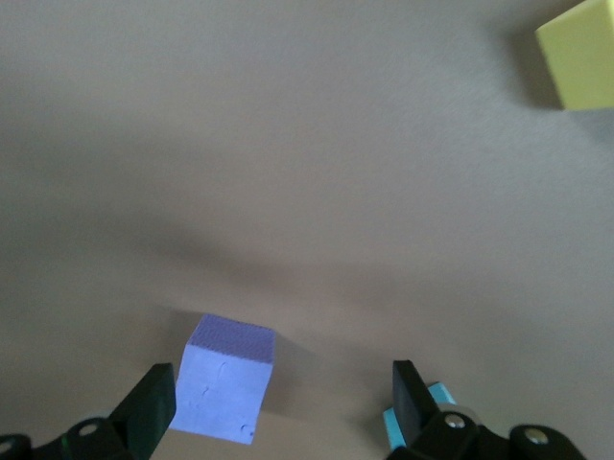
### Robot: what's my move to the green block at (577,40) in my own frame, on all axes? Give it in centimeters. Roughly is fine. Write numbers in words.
Right: sixteen centimetres, up: sixteen centimetres and forward: six centimetres.

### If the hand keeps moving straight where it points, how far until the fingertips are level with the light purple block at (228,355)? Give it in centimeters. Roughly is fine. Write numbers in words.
Seven centimetres.

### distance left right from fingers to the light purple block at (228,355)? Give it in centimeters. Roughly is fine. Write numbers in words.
Left: four centimetres.

